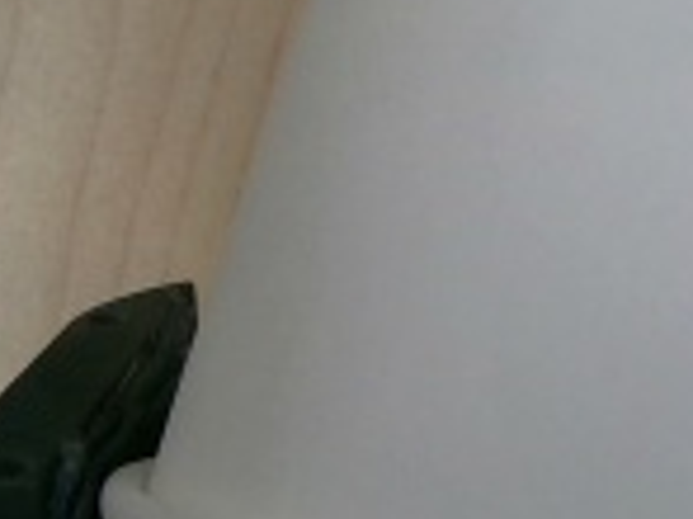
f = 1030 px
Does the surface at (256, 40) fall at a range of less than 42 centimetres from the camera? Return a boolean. True
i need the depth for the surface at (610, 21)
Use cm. The surface at (610, 21) sits about 6.0 centimetres away.
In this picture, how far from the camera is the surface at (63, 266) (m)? It's about 0.165 metres away.
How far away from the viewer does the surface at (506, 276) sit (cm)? Depth: 5.7 centimetres.
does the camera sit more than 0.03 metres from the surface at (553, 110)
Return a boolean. True
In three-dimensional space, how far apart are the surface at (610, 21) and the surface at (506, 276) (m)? Best guess: 0.016 metres.
